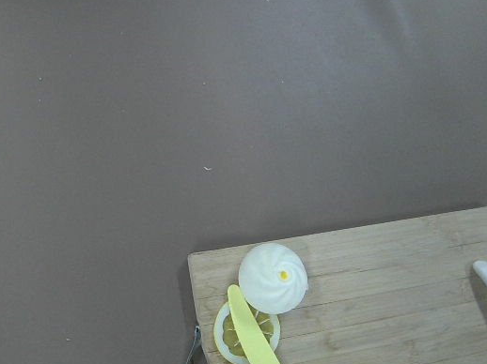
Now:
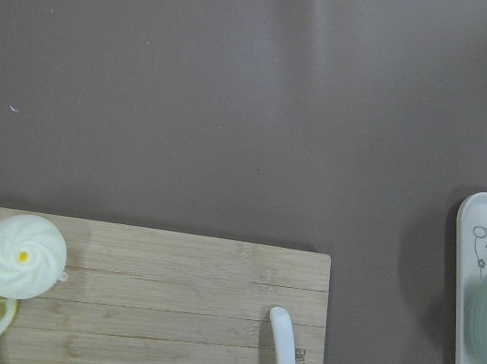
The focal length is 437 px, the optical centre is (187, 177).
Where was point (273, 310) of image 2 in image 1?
[475, 264]
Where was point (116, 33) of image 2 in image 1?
[256, 84]
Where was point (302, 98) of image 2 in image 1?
[418, 84]
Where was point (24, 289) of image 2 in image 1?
[290, 301]
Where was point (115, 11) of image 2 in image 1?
[249, 68]
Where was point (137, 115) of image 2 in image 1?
[298, 142]
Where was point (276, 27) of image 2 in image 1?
[374, 35]
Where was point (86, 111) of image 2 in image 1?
[259, 152]
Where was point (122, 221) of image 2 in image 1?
[322, 230]
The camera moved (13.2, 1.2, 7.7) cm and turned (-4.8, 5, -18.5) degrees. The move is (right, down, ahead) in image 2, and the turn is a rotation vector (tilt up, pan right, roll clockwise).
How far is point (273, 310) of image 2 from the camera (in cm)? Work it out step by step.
In image 1: (475, 264)
Lens distortion: small
With the camera's turn undone = (475, 264) rotated by (4.8, -5, 18.5) degrees = (385, 299)
Shift in x = 385 - 273 = 112 px
Pixels from centre = 385 - 187 = 198 px
Depth = (focal length × move right - pixels from centre × move ahead) / shift = (437 × 13.2 - 198 × 7.7) / 112 = (5768.4 - 1524.6) / 112 = 4243.8 / 112 = 37.9 cm
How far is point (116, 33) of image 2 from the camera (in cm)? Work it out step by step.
In image 1: (256, 84)
Lens distortion: small
With the camera's turn undone = (256, 84) rotated by (4.8, -5, 18.5) degrees = (251, 68)
Shift in x = 251 - 116 = 135 px
Pixels from centre = 251 - 187 = 64 px
Depth = (focal length × move right - pixels from centre × move ahead) / shift = (437 × 13.2 - 64 × 7.7) / 135 = (5768.4 - 492.8) / 135 = 5275.6 / 135 = 39.1 cm
